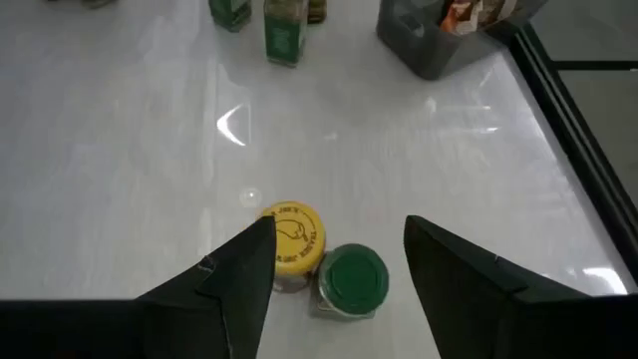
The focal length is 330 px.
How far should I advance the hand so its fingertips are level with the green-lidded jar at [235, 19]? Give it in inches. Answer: 15 in from the fingertips.
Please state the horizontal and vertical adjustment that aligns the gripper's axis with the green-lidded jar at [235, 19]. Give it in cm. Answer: It's 12 cm left and 10 cm up.
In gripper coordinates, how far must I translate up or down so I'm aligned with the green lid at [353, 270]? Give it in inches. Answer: For the arm to point straight at the green lid at [353, 270], its up/down shift in the end effector's frame is 3 in down.
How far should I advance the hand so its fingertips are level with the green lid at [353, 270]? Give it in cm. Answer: Around 8 cm to go.
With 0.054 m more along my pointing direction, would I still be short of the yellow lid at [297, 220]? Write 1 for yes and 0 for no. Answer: 1
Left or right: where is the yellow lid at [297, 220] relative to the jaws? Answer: I'm going with left.
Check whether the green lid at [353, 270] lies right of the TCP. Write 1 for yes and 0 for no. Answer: 1
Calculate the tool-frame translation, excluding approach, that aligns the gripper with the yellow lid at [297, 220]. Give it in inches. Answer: The gripper should go 1 in left and 2 in down.
